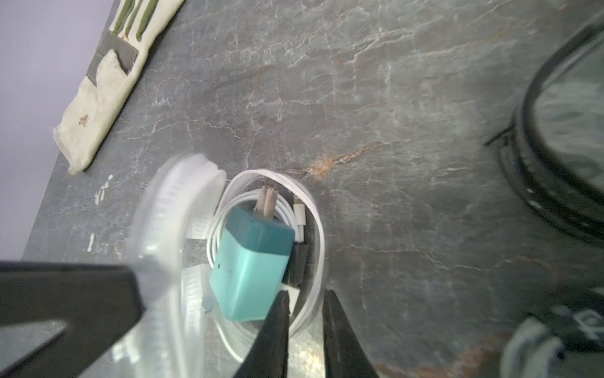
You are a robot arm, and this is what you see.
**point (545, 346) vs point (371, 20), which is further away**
Point (371, 20) is further.

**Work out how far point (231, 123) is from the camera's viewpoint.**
Estimated at 182 mm.

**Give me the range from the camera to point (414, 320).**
Estimated at 104 mm.

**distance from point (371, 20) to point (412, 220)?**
That's roughly 129 mm.

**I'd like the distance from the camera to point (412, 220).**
About 113 mm from the camera.

